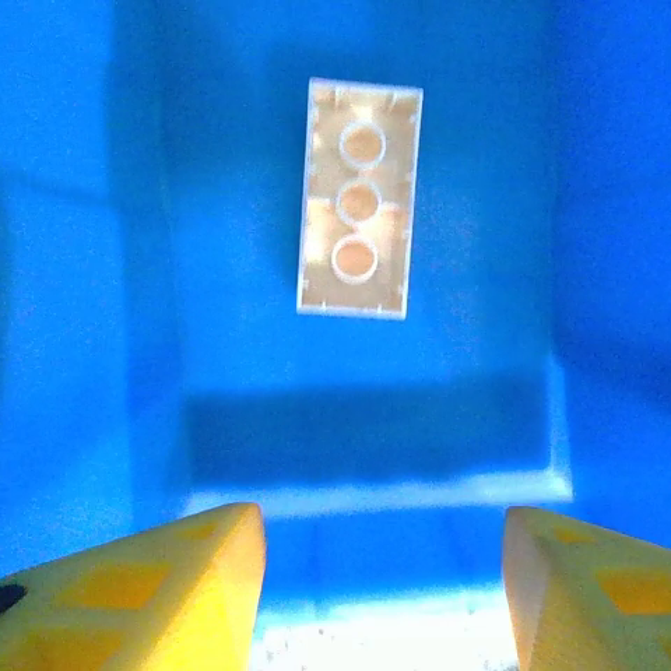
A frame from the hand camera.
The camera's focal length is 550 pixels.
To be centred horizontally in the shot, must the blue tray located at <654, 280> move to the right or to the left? left
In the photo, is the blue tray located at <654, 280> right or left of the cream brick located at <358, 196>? right
